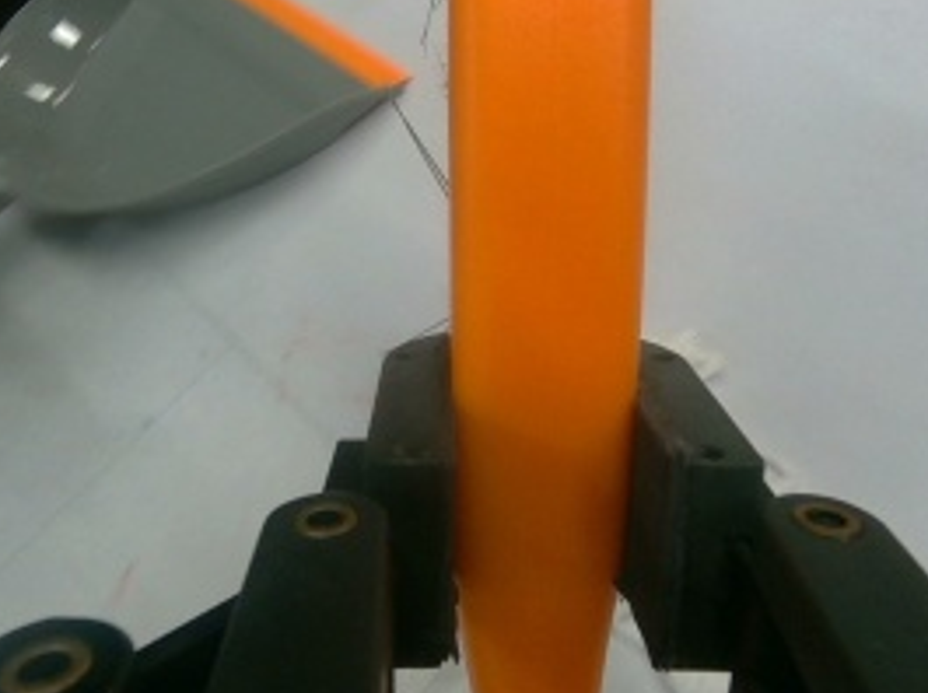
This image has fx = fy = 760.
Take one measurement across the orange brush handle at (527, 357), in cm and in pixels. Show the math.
True size ≈ 2.1 cm
Opposite edges: (453, 357), (635, 357)
Size in pixels = 635 − 453 = 182 px
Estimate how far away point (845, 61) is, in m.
0.270
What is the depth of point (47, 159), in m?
0.333
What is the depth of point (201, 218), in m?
0.312
